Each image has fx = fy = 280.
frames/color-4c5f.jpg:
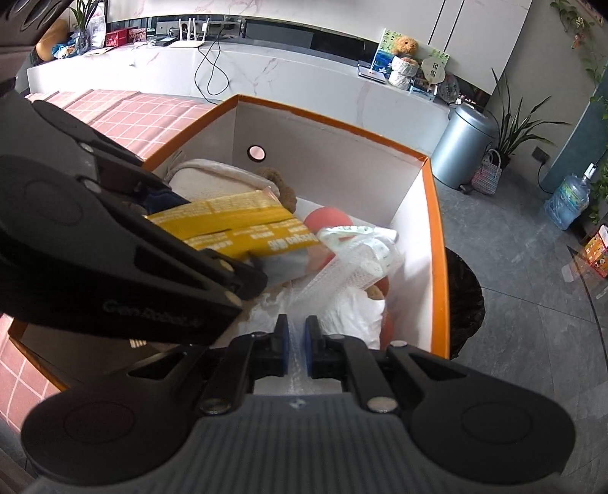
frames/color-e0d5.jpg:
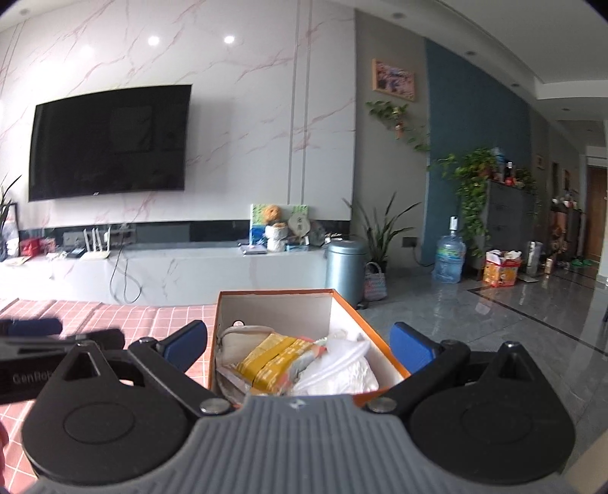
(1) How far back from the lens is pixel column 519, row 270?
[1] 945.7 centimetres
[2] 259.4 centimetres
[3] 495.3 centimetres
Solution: 2
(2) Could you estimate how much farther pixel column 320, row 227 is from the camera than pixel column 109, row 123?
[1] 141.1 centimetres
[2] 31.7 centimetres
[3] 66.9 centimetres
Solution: 3
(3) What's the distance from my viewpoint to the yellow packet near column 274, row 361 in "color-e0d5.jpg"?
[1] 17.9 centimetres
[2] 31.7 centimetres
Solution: 2
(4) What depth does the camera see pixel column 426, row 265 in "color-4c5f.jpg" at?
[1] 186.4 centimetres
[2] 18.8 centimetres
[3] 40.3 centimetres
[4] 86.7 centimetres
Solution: 2
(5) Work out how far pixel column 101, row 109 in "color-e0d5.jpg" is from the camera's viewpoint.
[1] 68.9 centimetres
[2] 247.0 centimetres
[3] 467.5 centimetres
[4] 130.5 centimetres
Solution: 4
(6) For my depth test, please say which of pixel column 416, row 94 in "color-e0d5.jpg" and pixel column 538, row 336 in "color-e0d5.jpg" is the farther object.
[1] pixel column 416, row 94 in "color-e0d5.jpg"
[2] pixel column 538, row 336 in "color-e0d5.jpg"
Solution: 1
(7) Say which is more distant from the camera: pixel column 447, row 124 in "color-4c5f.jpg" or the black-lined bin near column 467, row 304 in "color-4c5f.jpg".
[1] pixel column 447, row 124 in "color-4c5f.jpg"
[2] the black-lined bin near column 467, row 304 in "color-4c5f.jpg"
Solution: 1
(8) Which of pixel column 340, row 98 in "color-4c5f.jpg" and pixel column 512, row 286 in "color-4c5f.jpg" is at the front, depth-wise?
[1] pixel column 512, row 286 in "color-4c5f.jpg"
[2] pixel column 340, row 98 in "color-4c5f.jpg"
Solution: 1
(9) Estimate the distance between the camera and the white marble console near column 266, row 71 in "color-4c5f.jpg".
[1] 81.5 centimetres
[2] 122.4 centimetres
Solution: 2
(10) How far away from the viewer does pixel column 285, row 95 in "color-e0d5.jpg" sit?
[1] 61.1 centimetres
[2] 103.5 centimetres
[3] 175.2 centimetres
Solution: 3
